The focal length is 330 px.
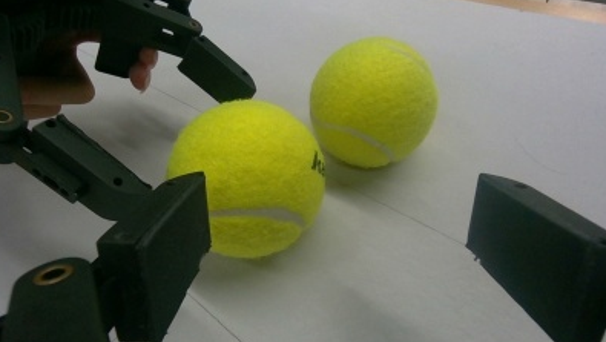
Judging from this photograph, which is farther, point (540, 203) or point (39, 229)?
point (39, 229)

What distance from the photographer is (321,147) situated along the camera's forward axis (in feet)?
0.670

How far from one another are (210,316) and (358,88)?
118 mm

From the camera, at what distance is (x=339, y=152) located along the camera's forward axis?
173 mm

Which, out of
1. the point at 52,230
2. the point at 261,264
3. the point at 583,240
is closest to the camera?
the point at 583,240

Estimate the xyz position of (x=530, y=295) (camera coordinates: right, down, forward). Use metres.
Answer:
(0.052, 0.028, 0.074)

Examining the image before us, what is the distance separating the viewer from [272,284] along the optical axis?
147 mm

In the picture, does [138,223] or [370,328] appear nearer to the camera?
[138,223]

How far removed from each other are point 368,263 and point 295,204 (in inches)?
1.94

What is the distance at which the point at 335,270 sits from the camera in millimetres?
150

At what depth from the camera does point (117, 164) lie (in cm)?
11.2

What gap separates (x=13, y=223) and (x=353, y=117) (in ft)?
0.613

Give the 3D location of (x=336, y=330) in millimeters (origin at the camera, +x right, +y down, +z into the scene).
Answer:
(14, 64, 132)

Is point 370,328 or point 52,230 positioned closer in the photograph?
point 370,328

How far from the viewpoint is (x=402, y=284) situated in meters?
0.144

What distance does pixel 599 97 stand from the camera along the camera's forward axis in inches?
9.02

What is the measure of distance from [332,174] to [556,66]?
213 mm

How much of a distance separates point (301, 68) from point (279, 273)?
7.17 inches

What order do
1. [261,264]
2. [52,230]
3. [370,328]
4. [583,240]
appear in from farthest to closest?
[52,230] → [261,264] → [370,328] → [583,240]

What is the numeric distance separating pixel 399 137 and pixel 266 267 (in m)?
0.087

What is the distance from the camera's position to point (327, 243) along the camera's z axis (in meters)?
0.160

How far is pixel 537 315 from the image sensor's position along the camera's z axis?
7.2 cm

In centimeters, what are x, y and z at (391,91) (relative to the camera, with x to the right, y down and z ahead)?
(4.0, -3.6, 14.9)
